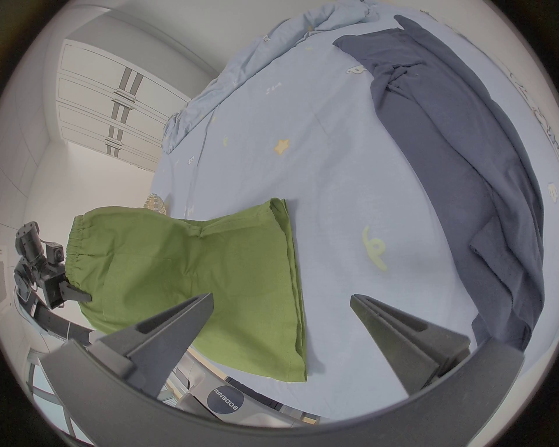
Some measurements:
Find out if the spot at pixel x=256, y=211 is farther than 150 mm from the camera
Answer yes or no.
yes

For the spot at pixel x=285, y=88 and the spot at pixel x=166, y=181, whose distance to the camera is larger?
spot at pixel x=166, y=181

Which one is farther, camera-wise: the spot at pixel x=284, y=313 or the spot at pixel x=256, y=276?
spot at pixel x=256, y=276

